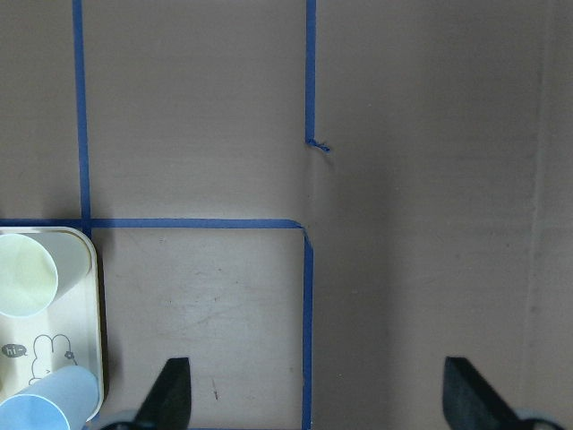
The pale green cup seen at (26,279) is how far from the camera, in inches?
=> The distance from the camera to the pale green cup seen at (26,279) comes out to 17.1 in.
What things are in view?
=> Two cups, a tray, blue tape and dark gripper fingers
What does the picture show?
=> A gripper's view down onto a grey-brown surface marked with blue lines, with a white tray holding two cups at the left edge.
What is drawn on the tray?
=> It has a simple line drawing of a bunny-like character and a dark speech bubble.
